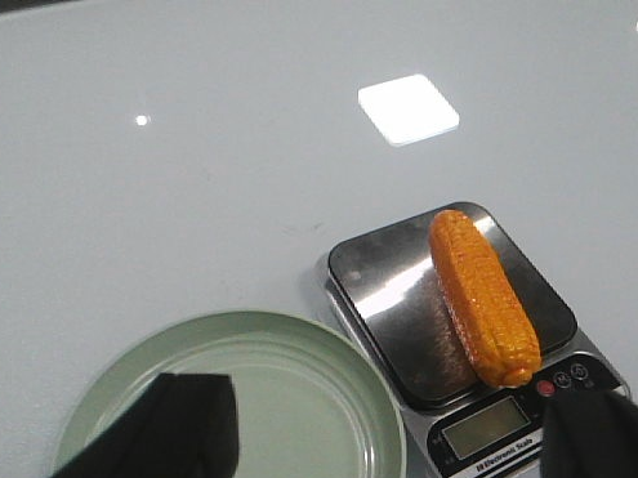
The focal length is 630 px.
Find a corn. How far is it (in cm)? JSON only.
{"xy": [491, 322], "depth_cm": 37.7}
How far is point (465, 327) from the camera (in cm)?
39.0
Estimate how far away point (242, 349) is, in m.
0.425
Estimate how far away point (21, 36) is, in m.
0.636
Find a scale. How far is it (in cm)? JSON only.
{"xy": [477, 432], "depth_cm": 39.0}
